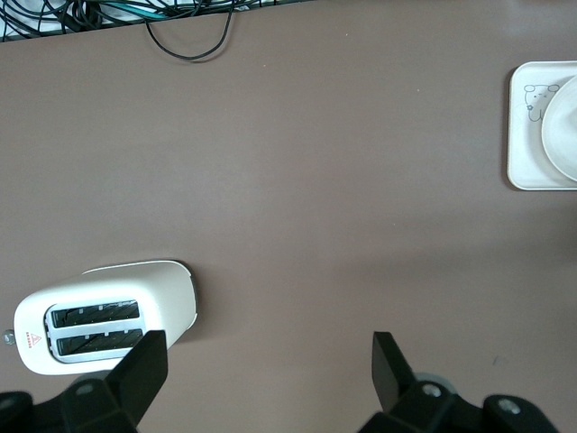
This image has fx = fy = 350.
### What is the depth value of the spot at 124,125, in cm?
About 64cm.

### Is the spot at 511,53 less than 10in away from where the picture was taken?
No.

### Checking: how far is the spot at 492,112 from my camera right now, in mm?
About 618mm.

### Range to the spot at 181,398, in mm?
About 661mm.

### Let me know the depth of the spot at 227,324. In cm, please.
About 65cm.

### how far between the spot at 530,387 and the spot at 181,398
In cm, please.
About 65cm.

